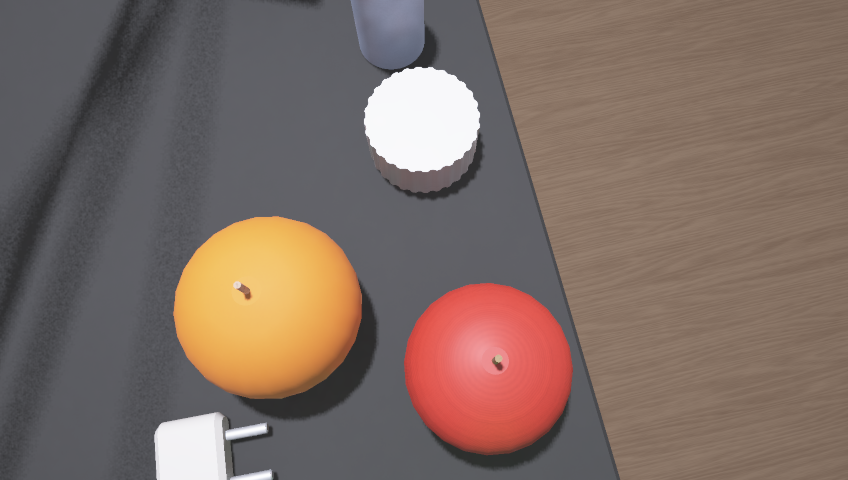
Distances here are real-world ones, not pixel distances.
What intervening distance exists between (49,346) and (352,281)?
151mm

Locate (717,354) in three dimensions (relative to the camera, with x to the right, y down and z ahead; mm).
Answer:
(480, 187, 958)

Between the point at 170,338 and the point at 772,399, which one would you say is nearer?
the point at 170,338

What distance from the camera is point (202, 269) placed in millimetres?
211

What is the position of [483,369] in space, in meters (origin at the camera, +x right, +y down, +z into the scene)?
(0.021, 0.045, 0.202)

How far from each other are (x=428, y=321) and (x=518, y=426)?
0.05 m

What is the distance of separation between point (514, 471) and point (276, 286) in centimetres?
13.0

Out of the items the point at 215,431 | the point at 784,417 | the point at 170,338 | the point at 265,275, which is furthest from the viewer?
the point at 784,417

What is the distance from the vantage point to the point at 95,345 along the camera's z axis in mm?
266

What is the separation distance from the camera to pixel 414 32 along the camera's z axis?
28.1cm

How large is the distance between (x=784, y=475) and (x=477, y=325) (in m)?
0.94

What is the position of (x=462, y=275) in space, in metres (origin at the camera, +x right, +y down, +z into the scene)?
(0.018, 0.017, 0.273)

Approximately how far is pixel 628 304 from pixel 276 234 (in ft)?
2.85

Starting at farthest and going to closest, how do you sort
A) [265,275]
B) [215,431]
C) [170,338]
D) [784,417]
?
[784,417] > [170,338] > [215,431] > [265,275]

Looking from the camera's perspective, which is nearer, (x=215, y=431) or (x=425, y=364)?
(x=425, y=364)

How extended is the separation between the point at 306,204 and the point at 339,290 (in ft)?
0.26

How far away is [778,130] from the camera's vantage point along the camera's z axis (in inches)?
41.93

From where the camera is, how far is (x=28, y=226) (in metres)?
0.28

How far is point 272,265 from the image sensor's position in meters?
0.21

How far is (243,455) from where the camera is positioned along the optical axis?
0.828ft

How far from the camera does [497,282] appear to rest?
27.2 cm

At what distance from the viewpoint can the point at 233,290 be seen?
20.4 centimetres

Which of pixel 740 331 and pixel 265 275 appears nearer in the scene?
pixel 265 275
